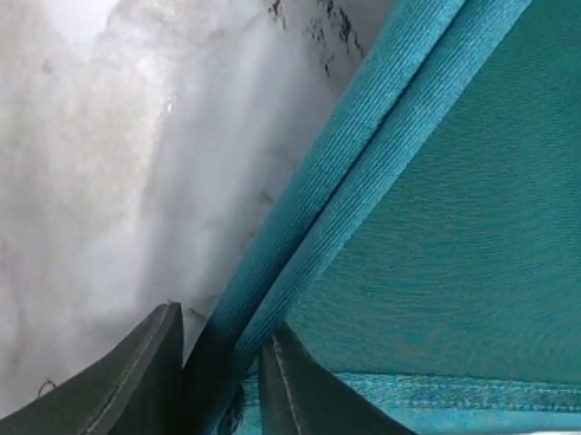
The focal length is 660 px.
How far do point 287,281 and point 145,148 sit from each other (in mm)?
44

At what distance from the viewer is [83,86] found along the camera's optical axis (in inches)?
5.17

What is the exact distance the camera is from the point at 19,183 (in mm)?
130

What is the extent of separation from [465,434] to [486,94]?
0.094 metres

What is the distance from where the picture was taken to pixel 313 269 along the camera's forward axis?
122 millimetres

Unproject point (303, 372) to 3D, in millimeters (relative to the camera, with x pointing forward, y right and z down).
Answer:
(101, 2, 24)

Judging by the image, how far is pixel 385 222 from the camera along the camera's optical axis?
16.9 centimetres

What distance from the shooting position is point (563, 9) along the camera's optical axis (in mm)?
176

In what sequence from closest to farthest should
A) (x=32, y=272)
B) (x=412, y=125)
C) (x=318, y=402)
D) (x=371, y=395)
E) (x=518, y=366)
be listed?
1. (x=318, y=402)
2. (x=412, y=125)
3. (x=32, y=272)
4. (x=371, y=395)
5. (x=518, y=366)

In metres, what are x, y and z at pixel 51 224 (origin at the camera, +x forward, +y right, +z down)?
(0.134, -0.050, 0.001)

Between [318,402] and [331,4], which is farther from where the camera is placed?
[331,4]

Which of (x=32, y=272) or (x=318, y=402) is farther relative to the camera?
(x=32, y=272)

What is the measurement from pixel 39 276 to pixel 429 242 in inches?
3.84

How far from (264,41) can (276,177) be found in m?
0.031

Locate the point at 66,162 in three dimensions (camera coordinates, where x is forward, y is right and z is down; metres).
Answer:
(0.133, -0.046, -0.011)

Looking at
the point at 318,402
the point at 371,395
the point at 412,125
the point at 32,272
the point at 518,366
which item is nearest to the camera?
the point at 318,402

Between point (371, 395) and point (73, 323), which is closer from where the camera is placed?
point (73, 323)

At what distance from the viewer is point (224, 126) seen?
147 millimetres

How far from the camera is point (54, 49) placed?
0.418 ft

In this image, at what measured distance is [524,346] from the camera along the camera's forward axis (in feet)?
0.632

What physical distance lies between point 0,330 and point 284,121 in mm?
77

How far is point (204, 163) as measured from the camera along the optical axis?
0.481 ft

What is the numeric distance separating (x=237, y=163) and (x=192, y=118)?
15 millimetres
